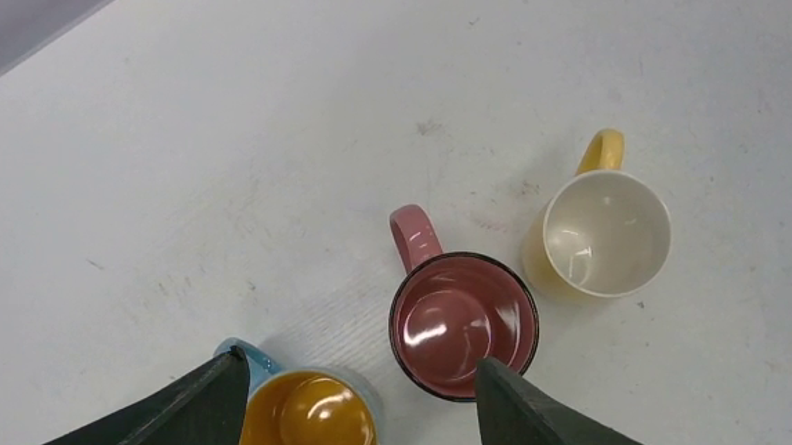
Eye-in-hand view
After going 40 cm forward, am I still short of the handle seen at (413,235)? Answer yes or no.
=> no
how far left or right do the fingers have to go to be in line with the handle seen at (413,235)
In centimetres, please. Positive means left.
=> -2.5
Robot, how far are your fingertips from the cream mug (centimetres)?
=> 32.1
